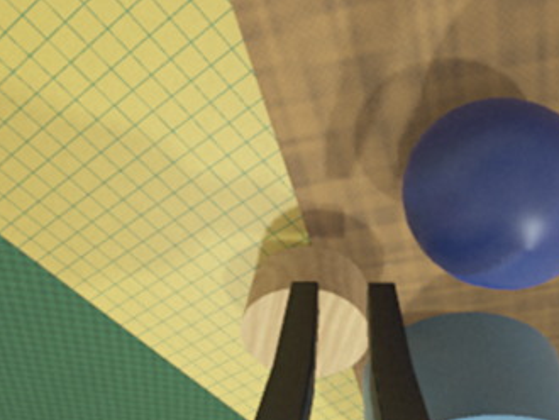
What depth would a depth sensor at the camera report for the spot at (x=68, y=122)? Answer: 17.6 centimeters
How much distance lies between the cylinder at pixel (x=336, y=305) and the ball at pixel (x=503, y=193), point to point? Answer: 8.4 centimeters
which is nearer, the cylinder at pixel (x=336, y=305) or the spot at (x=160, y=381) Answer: the cylinder at pixel (x=336, y=305)
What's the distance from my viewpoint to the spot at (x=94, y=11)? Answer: 15.2 centimeters
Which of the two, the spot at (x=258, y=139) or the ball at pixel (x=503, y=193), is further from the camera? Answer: the spot at (x=258, y=139)
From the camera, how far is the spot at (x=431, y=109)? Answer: 15.2 centimeters
